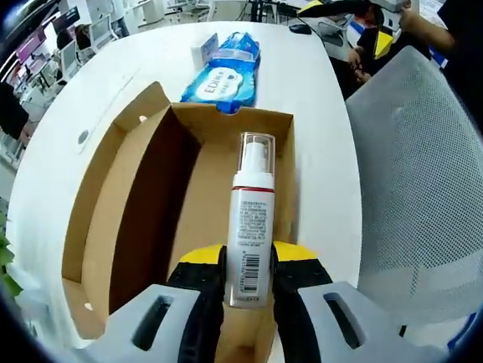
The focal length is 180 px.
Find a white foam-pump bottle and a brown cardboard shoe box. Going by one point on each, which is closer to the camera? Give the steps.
White foam-pump bottle: at (253, 190), depth ~ 10.9 cm
Brown cardboard shoe box: at (152, 203), depth ~ 18.1 cm
Comparison: 10.9 < 18.1
Answer: white foam-pump bottle
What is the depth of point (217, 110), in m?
0.196
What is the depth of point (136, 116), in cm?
22.7
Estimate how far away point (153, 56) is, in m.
0.438
